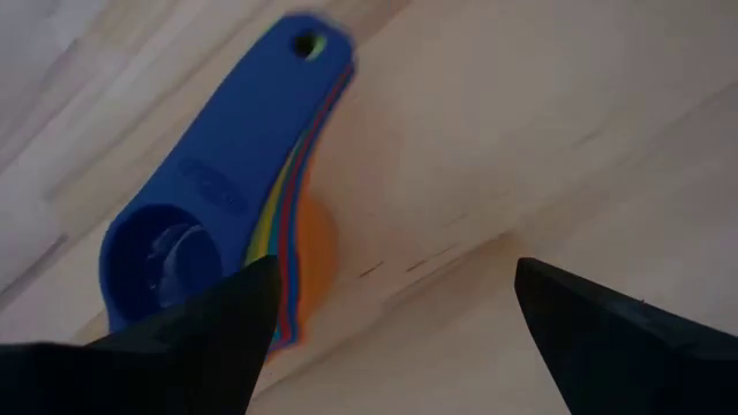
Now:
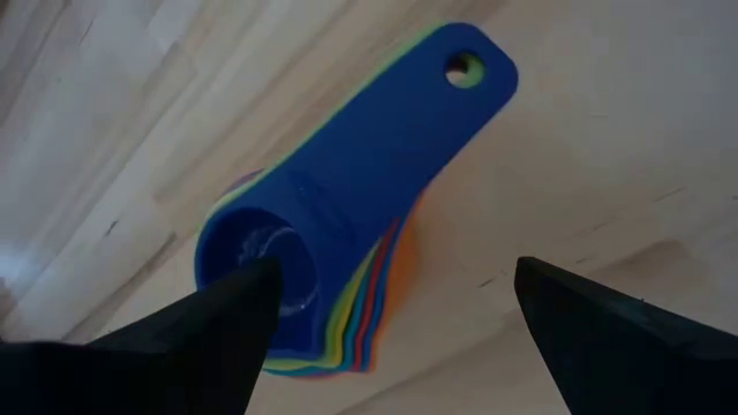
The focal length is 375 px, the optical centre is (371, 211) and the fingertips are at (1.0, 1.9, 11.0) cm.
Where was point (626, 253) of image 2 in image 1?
[477, 243]
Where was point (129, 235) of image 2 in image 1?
[15, 238]
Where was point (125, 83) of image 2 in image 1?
[18, 79]
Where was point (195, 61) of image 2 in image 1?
[97, 59]
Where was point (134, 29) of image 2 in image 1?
[30, 22]
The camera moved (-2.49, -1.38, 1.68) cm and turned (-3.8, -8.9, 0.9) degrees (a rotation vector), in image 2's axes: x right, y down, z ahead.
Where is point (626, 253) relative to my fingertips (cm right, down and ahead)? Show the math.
In image 1: (477, 243)
Lens distortion: small
Corrected for the turn = (477, 243) rotated by (3.8, 8.9, -0.9) degrees = (543, 217)
Disparity in x = 543 - 626 = -83 px
Pixels from centre = 543 - 371 = 172 px
Depth = (focal length * move right - pixels from centre * move ahead) / disparity = (375 * (-2.49) - 172 * 1.68) / (-83) = (-933.75 - 288.96) / (-83) = -1222.71 / (-83) = 14.7 cm
Right of the camera = (x - centre x) * depth / focal length = (626 - 371) * 14.7 / 375 = 10.0 cm
Down from the camera = (y - centre y) * depth / focal length = (253 - 211) * 14.7 / 375 = 1.6 cm
Offset = (right, down, depth) - fingertips = (10.0, 1.6, 14.7) - (1.0, 1.9, 11.0) = (9.0, -0.3, 3.7) cm
Between the fingers? no
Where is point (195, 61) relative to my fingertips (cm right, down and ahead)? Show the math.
In image 1: (97, 59)
Lens distortion: small, but there's too little parallax to triangulate reliably
Depth by eye ~ 21.5 cm
Right of the camera = (x - centre x) * depth / focal length = (195 - 371) * 21.5 / 375 = -10.1 cm
Down from the camera = (y - centre y) * depth / focal length = (61 - 211) * 21.5 / 375 = -8.6 cm
Offset = (right, down, depth) - fingertips = (-10.1, -8.6, 21.5) - (1.0, 1.9, 11.0) = (-11.1, -10.5, 10.5) cm
Between the fingers? no
